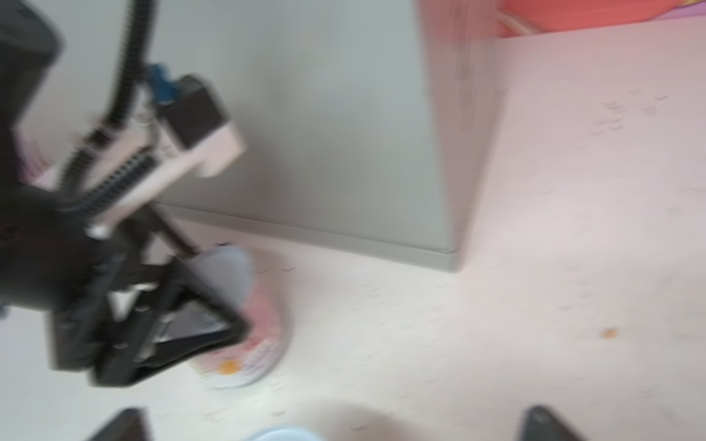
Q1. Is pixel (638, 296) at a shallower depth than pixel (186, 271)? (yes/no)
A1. No

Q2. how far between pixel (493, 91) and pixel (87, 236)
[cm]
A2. 34.2cm

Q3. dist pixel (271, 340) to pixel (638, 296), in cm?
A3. 24.5cm

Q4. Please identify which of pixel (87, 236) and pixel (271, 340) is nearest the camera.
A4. Pixel (87, 236)

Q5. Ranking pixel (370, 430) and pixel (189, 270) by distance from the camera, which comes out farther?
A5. Pixel (370, 430)

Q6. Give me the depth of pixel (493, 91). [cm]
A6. 37.9cm

